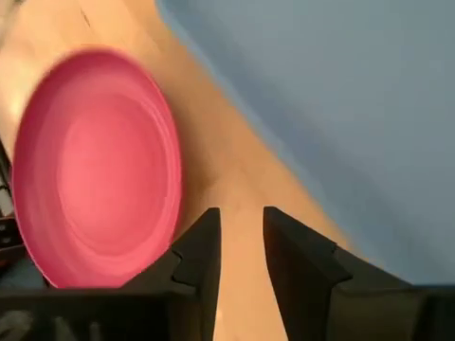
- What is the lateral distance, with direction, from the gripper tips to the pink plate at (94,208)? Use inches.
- For the pink plate at (94,208): 5.7 inches to the left.
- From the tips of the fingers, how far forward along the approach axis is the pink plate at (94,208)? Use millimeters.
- 201 millimeters ahead.
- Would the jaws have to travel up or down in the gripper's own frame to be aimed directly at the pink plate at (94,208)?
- For pointing at the pink plate at (94,208), the required vertical shift in gripper coordinates is down.
